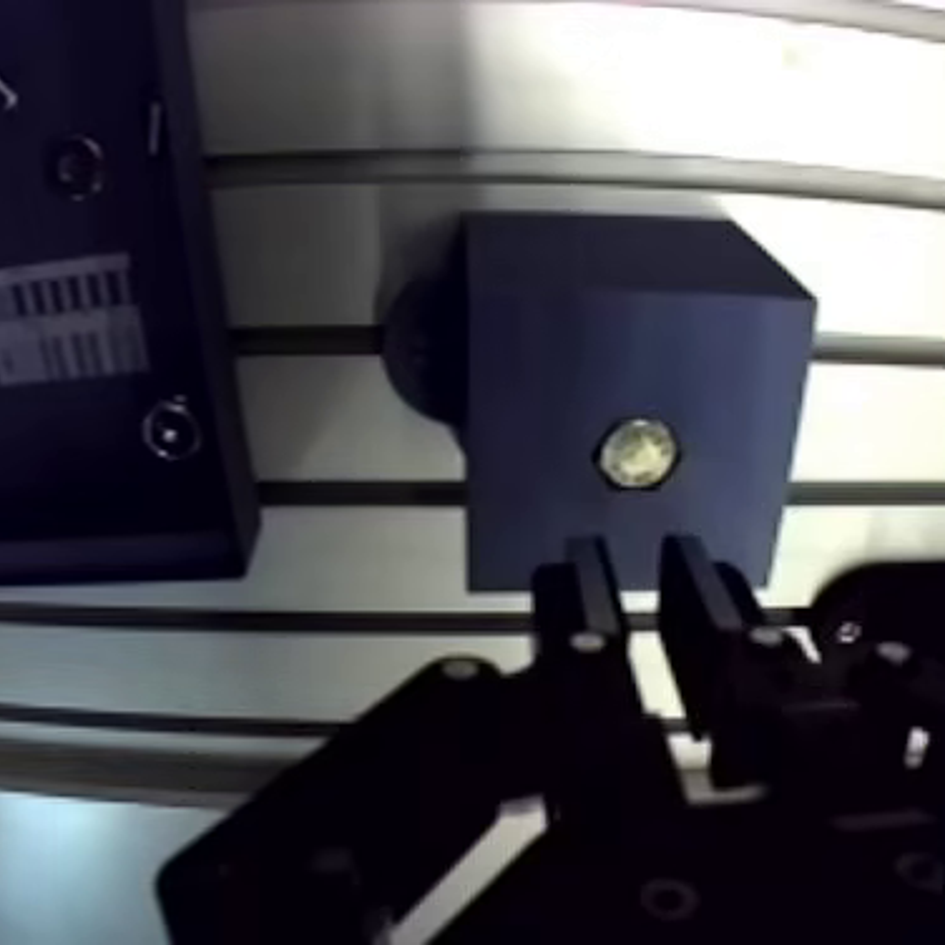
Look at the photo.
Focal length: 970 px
For the dark block located at (644, 320), the width is 2.9 inches.
